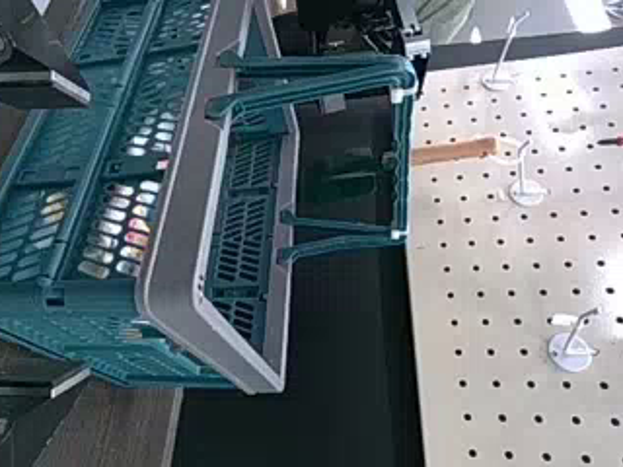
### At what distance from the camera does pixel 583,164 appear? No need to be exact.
From the lens, pixel 583,164 is about 50 centimeters away.

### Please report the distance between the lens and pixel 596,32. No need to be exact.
From the viewpoint of this photo, pixel 596,32 is 62 centimeters away.

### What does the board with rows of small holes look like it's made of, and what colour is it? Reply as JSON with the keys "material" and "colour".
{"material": "painted metal or a similar hard sheet", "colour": "off-white"}

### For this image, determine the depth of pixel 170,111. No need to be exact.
Looking through the camera, pixel 170,111 is about 29 centimeters away.

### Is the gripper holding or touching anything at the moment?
I can't clearly see the gripper holding or touching anything in this view.

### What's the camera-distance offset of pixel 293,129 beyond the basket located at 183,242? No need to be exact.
How much farther pixel 293,129 is than the basket located at 183,242 from the camera: 27 centimeters.

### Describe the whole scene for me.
A teal plastic basket with a grey rim and folding handles lies on the left, with some colourful things visible through its slatted side. On the right is an off-white board full of small holes, with a few white hooks attached to it. A dark surface lies between them.

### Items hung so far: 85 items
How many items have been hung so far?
85 items

